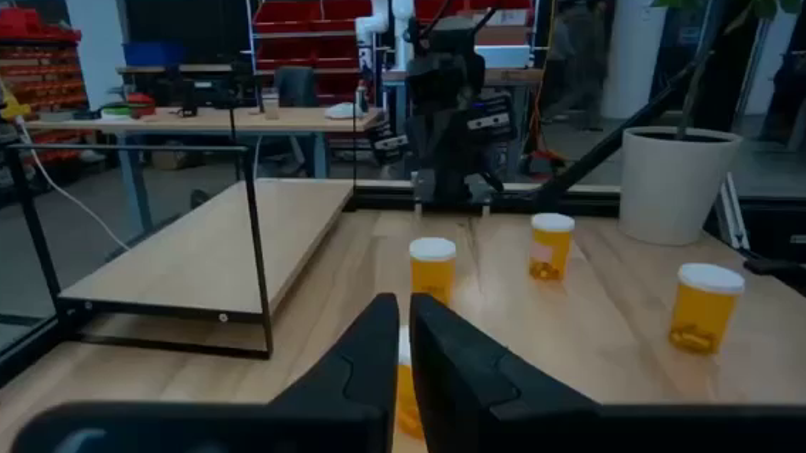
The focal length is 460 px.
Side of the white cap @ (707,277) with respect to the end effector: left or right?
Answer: right
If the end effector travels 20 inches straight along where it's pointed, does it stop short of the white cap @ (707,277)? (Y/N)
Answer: N.
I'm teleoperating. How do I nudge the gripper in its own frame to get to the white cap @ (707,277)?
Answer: Right: 10.7 inches, down: 4.1 inches, forward: 9.8 inches.
